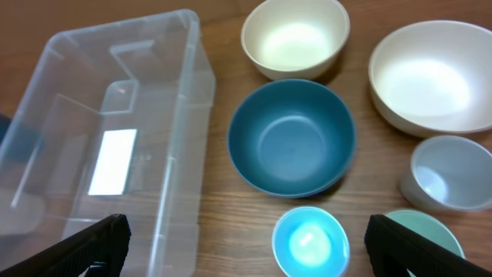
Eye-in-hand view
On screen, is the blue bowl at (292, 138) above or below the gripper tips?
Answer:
above
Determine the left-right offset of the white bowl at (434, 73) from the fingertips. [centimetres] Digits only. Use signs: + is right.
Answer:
+28.8
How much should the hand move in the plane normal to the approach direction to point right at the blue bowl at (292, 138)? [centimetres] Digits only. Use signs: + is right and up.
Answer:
+7.4, -9.3
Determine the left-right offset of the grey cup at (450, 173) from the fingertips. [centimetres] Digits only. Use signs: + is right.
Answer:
+25.2
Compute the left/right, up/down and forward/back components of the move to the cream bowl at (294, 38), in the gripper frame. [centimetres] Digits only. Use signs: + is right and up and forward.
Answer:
+9.2, +4.7, +43.0
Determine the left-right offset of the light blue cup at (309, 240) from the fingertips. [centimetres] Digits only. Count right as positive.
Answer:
+8.3
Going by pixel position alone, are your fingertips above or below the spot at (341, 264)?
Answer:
above
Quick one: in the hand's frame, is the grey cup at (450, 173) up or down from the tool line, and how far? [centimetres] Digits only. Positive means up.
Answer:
-9.4
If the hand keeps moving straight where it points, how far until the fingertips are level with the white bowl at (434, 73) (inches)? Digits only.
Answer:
12.3
